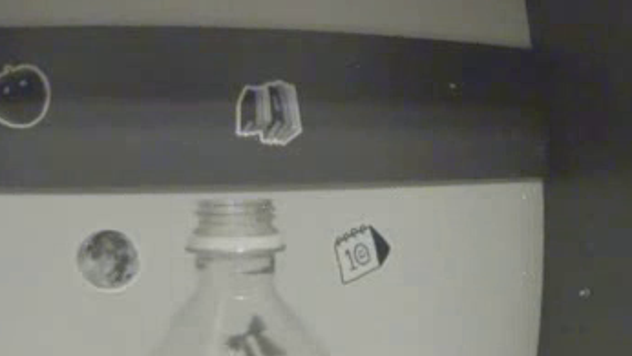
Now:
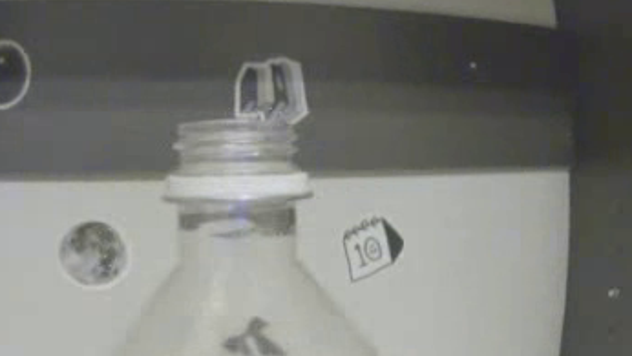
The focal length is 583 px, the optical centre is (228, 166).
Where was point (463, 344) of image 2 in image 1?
[446, 341]
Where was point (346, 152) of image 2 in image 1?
[337, 166]
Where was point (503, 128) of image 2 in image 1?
[481, 143]
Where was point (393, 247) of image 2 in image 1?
[381, 252]
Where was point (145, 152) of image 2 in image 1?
[155, 168]
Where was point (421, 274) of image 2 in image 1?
[406, 278]
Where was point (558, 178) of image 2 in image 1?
[532, 188]
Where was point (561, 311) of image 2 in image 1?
[538, 311]
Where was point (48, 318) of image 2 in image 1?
[66, 319]
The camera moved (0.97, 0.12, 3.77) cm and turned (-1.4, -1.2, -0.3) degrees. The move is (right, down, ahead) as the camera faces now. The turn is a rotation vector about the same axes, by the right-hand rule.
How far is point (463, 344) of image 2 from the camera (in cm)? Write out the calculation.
In image 1: (446, 341)
Lens distortion: too large to triangulate
Estimated depth ≈ 39.1 cm
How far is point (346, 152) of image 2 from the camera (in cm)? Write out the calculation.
In image 1: (337, 166)
Lens distortion: small
Without the rotation = (337, 166) rotated by (1.4, 1.2, 0.3) degrees = (350, 152)
Shift in x = 350 - 346 = 4 px, too small to triangulate
Estimated depth ≈ 38.2 cm
